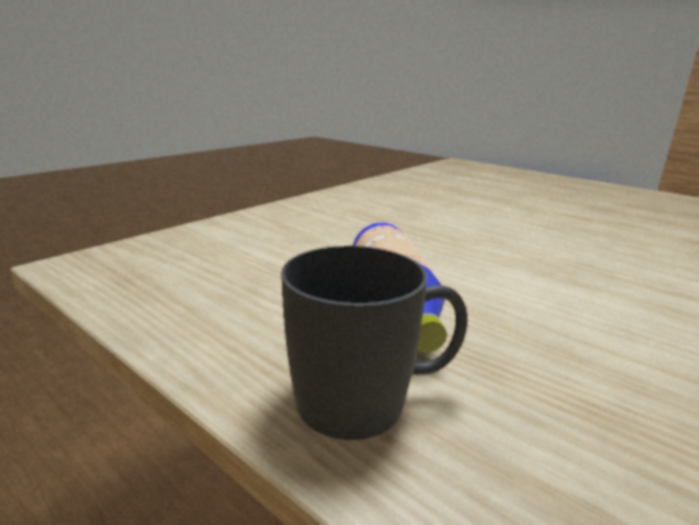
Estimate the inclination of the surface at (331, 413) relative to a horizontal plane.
~82°.

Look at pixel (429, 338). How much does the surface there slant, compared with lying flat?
~90°.

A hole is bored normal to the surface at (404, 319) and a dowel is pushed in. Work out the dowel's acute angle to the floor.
~1°.

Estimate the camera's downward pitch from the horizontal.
~23°.

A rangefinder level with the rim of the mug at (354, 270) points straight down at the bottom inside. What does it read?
~10.2 centimeters.

